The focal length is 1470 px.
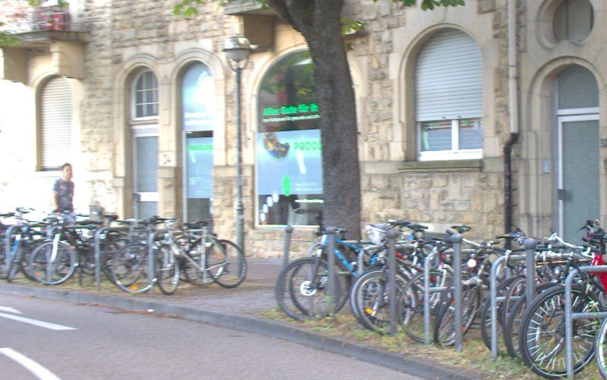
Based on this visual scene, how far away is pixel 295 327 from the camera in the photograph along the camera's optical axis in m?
15.8

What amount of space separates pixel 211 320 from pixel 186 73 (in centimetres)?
1144

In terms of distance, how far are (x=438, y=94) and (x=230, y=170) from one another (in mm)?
5592

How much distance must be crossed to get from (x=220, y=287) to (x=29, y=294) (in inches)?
127

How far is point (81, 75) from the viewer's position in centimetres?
3013

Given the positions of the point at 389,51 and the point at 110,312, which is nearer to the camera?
the point at 110,312

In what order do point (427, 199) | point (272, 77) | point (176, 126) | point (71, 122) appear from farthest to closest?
point (71, 122), point (176, 126), point (272, 77), point (427, 199)

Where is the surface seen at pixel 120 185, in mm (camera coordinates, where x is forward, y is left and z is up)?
(29865, 3699, 91)

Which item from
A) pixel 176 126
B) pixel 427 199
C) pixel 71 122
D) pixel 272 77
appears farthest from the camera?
pixel 71 122

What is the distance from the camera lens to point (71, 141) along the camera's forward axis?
1229 inches

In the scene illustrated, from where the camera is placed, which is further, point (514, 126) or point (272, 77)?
point (272, 77)

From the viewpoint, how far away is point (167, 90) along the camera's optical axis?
2913cm

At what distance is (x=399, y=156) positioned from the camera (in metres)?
23.8

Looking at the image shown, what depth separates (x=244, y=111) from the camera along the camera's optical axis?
27314 mm

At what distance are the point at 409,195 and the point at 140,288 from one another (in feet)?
17.6

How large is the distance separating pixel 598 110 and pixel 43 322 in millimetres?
8037

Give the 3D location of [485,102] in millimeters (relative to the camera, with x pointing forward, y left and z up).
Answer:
(22217, -2739, 1307)

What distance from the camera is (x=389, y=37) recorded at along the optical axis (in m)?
24.0

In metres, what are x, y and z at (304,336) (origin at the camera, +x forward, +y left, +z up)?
(15.29, -0.01, -1.51)

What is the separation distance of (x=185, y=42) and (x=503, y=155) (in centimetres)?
899

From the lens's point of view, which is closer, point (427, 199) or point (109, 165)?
point (427, 199)

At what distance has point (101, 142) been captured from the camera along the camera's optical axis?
30.3 m

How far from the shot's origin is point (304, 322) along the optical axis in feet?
52.3
